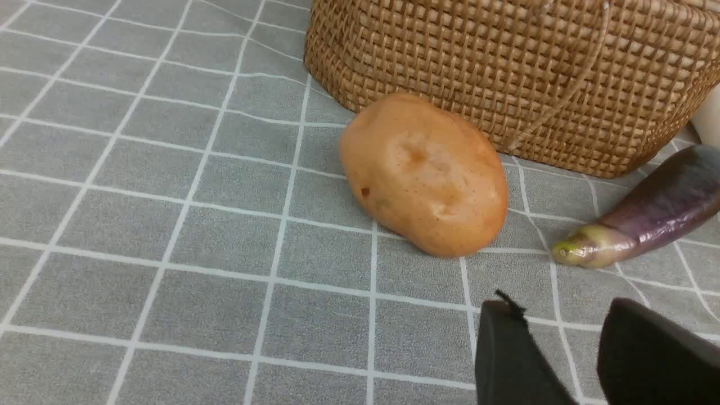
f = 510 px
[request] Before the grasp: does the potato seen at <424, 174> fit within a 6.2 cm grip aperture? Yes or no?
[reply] no
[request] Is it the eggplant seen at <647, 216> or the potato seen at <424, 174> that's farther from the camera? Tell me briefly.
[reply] The eggplant is further away.
